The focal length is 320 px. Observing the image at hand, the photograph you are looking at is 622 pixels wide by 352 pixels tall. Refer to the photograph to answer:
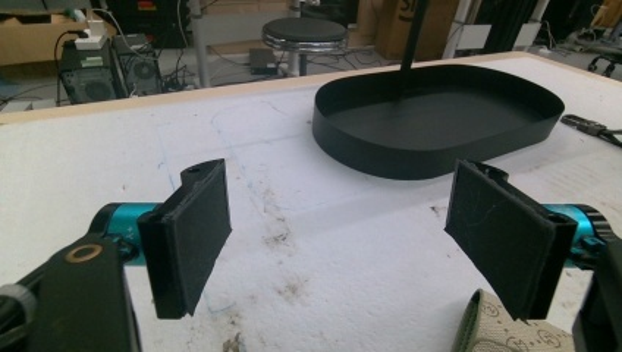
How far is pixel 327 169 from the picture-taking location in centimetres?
27.4

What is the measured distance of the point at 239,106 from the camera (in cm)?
35.7

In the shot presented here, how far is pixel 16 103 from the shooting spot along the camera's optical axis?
1.326 m

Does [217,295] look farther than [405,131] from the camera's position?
No

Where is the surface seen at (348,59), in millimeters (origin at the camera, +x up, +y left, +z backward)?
(929, -295, -2529)

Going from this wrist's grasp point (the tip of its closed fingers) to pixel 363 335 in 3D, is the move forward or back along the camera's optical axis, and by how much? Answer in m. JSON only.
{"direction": "forward", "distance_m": 0.048}

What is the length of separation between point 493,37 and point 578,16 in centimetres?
276.6

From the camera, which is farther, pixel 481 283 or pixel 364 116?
pixel 364 116

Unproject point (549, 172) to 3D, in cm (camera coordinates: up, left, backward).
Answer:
(0.4, -22.1, -29.3)

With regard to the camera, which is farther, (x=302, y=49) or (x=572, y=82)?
(x=302, y=49)

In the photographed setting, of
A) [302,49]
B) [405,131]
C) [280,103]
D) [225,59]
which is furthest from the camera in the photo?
[225,59]

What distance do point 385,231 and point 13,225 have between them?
244 mm

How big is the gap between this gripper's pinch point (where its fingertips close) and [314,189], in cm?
13.7

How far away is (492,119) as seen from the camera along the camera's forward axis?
37.4cm

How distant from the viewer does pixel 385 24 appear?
255.6 cm

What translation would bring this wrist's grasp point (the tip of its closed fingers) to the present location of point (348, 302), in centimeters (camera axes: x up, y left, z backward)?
(-6.3, -1.1, -6.2)

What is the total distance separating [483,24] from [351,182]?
7.556 ft

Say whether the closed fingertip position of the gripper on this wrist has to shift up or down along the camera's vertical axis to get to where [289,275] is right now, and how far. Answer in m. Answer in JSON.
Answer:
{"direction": "down", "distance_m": 0.051}

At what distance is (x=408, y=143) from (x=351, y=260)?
0.529 ft

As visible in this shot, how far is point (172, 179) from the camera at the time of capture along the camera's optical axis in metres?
0.249

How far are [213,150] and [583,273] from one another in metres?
0.288

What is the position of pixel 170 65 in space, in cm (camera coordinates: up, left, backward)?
(69.7, 88.1, -199.0)

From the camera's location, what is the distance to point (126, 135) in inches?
11.65

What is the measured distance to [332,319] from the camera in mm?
168

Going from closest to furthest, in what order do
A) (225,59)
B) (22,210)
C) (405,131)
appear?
(22,210) < (405,131) < (225,59)

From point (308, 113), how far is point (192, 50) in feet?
6.988

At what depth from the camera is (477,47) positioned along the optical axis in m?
1.971
